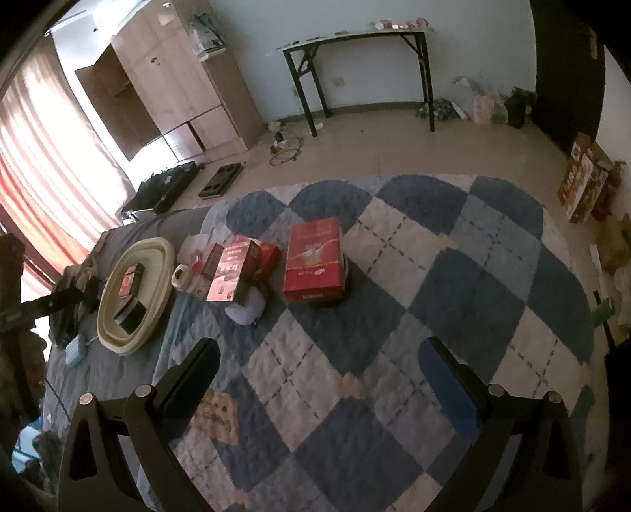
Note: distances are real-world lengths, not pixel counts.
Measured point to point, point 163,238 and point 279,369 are 41 centimeters apart.
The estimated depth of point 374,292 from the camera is 30 centimeters.
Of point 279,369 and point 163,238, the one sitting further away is point 163,238.
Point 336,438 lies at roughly 22 centimeters from the camera.
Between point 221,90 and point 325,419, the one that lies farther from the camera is point 221,90.
